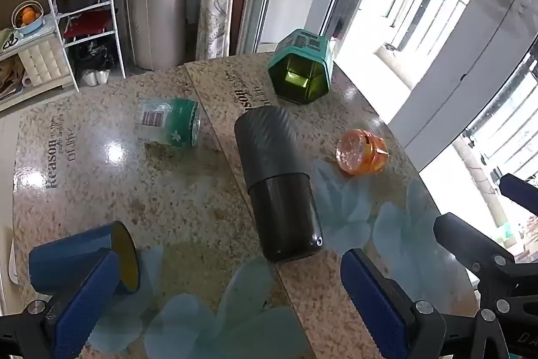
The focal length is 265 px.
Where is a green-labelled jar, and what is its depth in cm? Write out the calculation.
Location: (171, 121)
Opposite edges: (166, 146), (170, 98)
Size in the image = sqrt((170 - 166)^2 + (146 - 98)^2) = 48 px
Physical size ≈ 6.2 cm
Distance from the camera = focal length * physical size / size in the image = 265 * 6.2 / 48 = 34.2 cm
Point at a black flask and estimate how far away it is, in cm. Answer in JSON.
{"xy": [274, 181], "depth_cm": 27.7}
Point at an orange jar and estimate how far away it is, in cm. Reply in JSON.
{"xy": [362, 151], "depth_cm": 32.5}
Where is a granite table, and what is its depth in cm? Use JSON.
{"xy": [196, 216], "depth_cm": 31.7}
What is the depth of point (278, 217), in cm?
26.4
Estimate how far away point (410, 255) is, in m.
0.321
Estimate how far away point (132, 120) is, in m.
0.377
